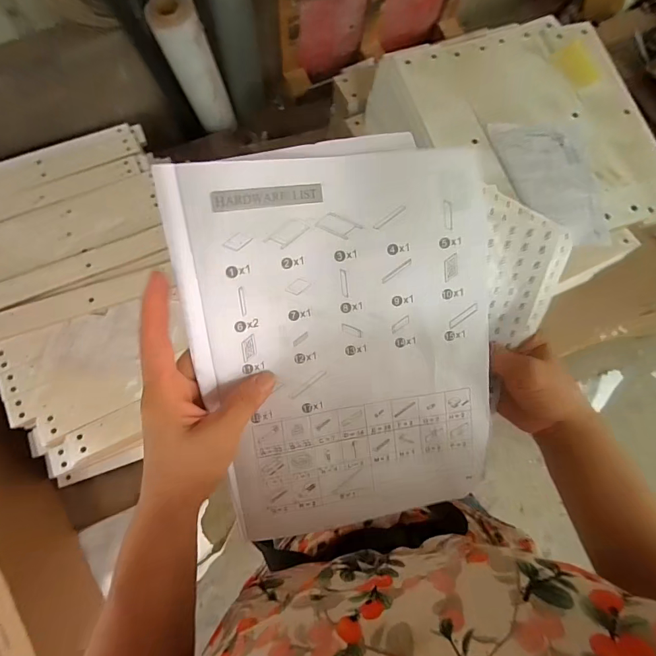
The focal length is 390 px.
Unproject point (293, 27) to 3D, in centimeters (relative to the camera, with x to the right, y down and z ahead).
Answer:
(-13.8, -119.9, 154.3)

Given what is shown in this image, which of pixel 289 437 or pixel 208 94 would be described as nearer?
pixel 289 437

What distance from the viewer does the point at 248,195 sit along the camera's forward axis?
24.5cm

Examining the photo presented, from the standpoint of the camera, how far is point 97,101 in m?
1.573

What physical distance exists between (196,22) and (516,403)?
4.937 ft

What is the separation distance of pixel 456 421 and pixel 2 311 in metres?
1.236

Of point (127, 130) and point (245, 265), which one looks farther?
point (127, 130)

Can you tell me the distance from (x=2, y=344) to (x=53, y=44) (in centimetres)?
116.1

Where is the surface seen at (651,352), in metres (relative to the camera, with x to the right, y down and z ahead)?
(1.247, 0.093, 1.490)

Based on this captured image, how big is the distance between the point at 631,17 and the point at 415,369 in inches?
102.05

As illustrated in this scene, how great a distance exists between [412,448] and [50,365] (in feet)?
3.505

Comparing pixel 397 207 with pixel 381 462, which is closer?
pixel 397 207

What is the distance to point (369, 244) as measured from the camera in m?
0.277

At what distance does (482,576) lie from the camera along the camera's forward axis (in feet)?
0.699

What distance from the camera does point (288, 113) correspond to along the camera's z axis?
1.800 meters

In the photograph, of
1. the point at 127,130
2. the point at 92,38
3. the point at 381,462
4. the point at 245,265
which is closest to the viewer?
the point at 245,265

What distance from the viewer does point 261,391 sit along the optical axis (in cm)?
27.2

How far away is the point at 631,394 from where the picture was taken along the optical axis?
1536 mm

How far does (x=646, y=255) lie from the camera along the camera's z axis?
4.805 ft

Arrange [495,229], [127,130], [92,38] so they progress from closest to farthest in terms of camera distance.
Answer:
[495,229]
[127,130]
[92,38]

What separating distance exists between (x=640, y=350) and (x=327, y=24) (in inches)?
75.51

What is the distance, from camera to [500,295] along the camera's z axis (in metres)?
0.303

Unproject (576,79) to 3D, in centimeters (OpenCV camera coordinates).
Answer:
(57.5, -57.5, 89.4)
